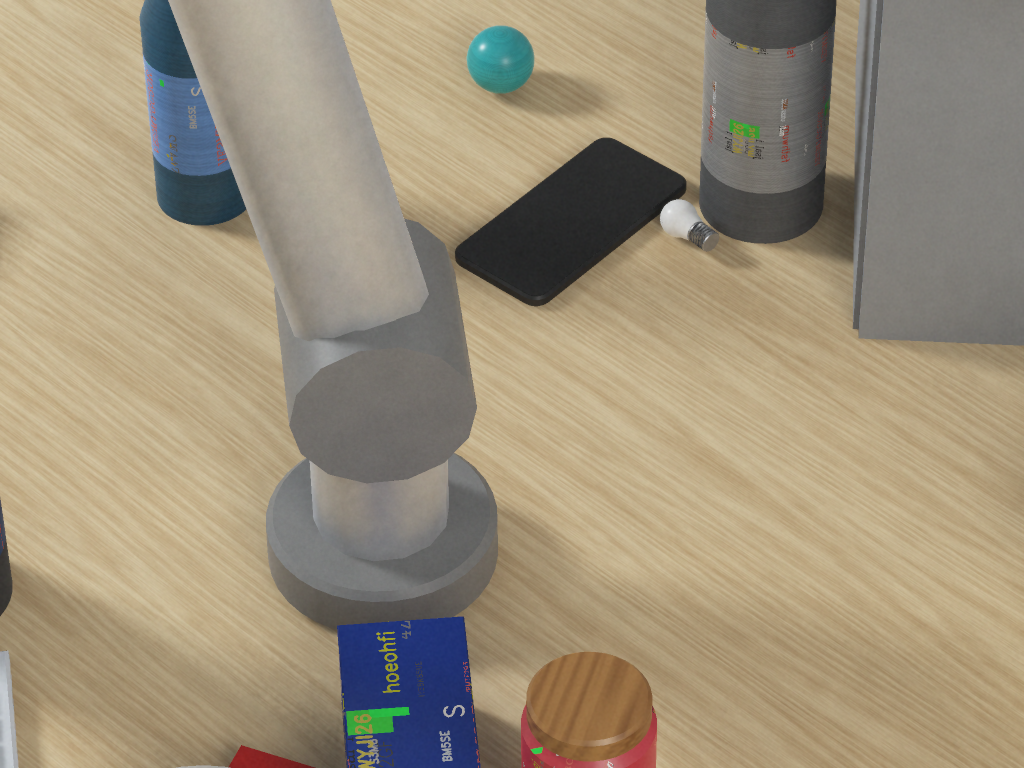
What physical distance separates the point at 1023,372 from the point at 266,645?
0.480m

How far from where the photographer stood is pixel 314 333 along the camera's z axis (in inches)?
75.96

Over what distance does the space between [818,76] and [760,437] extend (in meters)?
0.219

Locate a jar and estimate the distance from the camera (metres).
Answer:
(588, 715), 1.815 metres

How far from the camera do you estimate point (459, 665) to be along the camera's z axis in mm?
1938

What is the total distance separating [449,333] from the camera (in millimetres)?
1946

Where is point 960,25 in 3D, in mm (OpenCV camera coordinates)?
(244, -195, 2050)

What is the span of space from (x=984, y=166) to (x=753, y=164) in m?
0.169

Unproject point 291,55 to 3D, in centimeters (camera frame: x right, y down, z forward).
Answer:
(-10.5, -15.7, 179.7)

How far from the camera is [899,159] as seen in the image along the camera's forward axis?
2.118m

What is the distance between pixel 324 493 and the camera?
79.67 inches

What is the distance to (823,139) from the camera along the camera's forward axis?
2.247m

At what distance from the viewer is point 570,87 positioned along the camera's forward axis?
7.826 feet

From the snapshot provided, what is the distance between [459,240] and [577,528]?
0.829ft

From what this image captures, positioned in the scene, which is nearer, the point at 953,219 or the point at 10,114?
the point at 953,219

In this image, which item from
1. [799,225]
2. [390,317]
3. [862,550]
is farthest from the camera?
[799,225]

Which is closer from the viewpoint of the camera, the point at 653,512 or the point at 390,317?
the point at 390,317

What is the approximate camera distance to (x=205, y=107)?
2.229 metres

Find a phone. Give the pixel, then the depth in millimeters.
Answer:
(570, 221), 2280 millimeters
